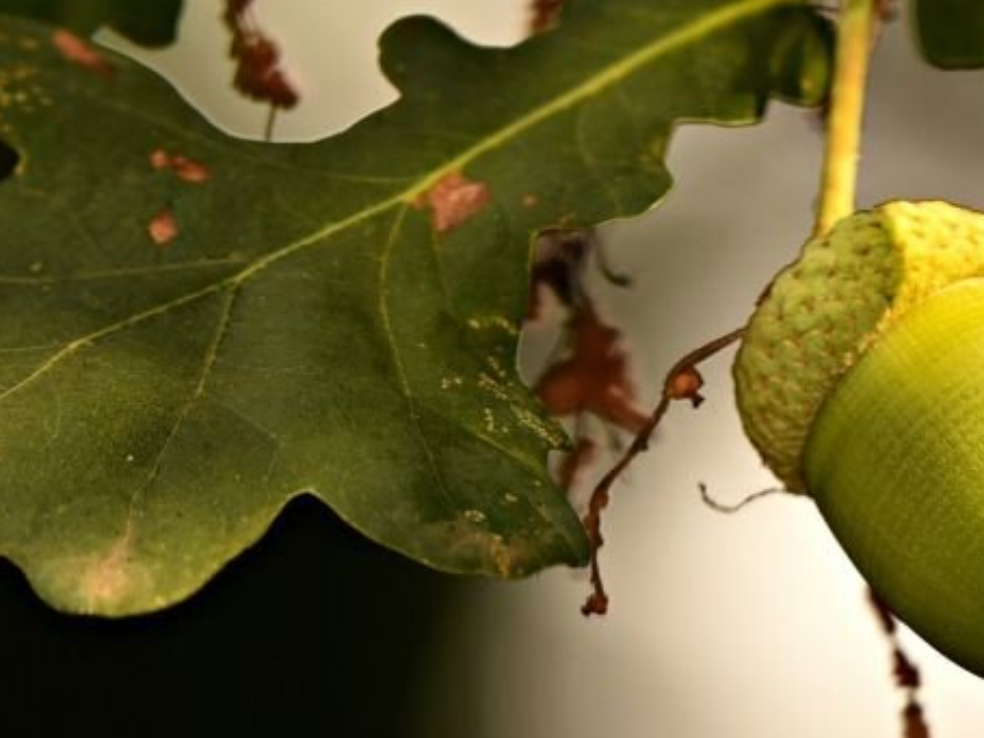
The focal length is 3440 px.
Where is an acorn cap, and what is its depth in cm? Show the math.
Pixel: (857, 310)
Edge pixels: (738, 410), (976, 211)
Span in the image = √((976 − 738)² + (410 − 211)²) = 310 px
Physical span ≈ 1.6 cm
Depth = focal length × physical span / span in the image = 3440 × 1.6 / 310 = 17.8 cm
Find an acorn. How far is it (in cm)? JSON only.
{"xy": [965, 444], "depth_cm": 17.3}
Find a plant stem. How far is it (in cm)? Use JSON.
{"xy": [848, 83], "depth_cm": 19.0}
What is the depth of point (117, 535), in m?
0.17
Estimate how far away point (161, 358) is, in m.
0.17
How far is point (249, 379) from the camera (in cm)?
17.3
